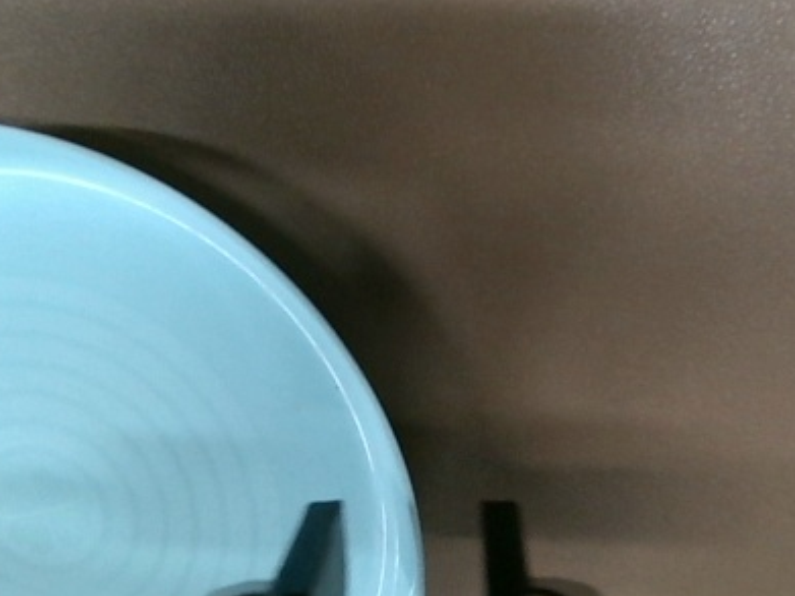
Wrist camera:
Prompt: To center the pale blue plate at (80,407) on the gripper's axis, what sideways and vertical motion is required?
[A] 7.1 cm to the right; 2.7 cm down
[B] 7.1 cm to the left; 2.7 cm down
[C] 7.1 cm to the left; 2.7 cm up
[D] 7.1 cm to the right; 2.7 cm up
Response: [C] 7.1 cm to the left; 2.7 cm up

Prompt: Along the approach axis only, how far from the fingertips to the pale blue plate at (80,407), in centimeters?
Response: 0.8 cm

